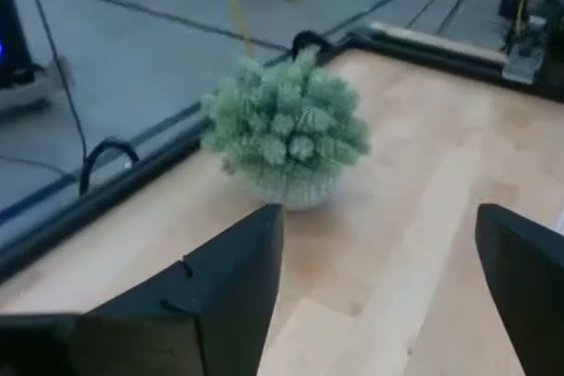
How far does the green spiky plant lie from the point of view of this shot? Measure in mm. Roughly is fine.
358 millimeters

Check whether the width of the green spiky plant is under 300 millimeters.
yes

